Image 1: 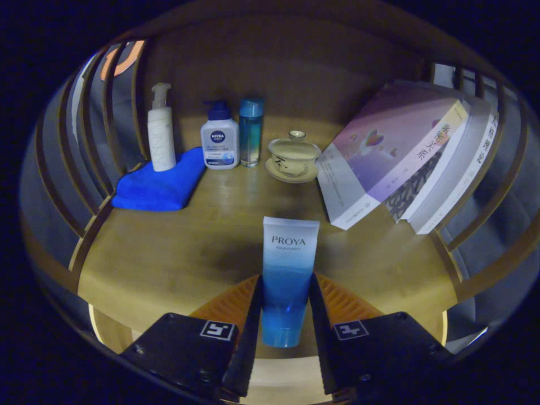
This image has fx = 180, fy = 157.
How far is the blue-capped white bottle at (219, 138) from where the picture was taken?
256 millimetres.
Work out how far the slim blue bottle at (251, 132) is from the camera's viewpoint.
271 millimetres.
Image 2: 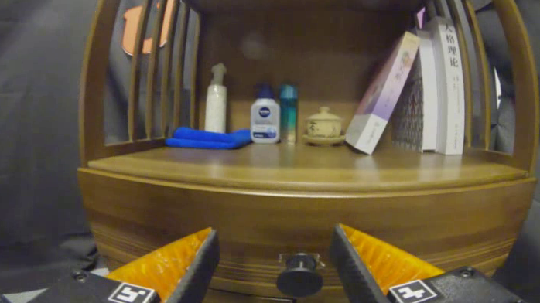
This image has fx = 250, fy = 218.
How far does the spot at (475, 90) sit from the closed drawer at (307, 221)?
350 millimetres.
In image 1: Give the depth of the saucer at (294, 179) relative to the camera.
271 millimetres.
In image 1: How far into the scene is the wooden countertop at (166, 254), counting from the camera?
172 millimetres.
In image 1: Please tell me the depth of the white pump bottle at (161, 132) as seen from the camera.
236 millimetres.
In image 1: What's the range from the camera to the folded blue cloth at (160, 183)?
234 millimetres.
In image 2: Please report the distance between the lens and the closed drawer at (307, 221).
201 millimetres.
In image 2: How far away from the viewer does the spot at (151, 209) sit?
223 millimetres.
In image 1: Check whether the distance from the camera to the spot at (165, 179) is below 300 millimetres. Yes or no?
Yes.
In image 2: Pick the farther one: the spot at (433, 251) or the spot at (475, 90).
The spot at (475, 90).
